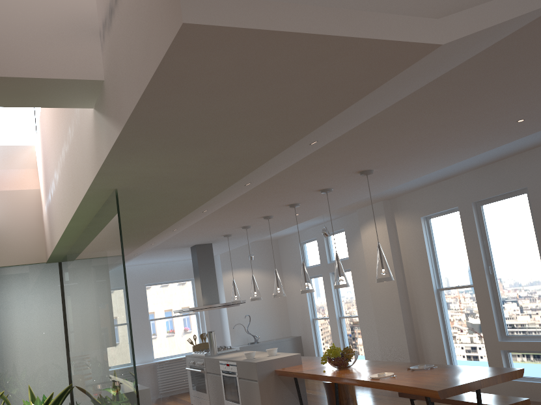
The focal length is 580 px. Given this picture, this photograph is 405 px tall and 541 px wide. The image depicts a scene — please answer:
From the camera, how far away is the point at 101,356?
4136 mm

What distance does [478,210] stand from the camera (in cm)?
699

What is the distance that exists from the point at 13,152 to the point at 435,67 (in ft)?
18.1

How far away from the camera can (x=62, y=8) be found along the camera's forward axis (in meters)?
2.54

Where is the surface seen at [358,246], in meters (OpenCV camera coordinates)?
(1.42, 0.72, 9.29)

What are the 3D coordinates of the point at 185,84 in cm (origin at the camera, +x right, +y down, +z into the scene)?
(-28, -39, 192)

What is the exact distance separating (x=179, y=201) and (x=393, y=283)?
201 inches

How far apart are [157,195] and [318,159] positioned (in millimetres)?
1366

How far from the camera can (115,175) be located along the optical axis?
2.97 m

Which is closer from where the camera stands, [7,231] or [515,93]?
[515,93]

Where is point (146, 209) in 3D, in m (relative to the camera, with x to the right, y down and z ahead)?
(-0.86, 0.05, 4.05)

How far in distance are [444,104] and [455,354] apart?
500cm

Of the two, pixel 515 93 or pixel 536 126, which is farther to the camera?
pixel 536 126

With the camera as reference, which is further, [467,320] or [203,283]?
[203,283]

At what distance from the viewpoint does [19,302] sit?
6.21m

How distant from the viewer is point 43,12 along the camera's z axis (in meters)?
2.51

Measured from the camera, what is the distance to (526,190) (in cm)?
634

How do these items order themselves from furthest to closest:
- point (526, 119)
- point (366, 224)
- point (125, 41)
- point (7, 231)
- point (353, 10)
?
1. point (366, 224)
2. point (7, 231)
3. point (526, 119)
4. point (125, 41)
5. point (353, 10)

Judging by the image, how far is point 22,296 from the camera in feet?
20.4

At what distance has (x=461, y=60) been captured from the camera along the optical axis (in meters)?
2.68

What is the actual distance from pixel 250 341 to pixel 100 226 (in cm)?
791

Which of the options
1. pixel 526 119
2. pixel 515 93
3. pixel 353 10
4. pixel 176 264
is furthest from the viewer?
pixel 176 264

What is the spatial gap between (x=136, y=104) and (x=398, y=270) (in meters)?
6.80
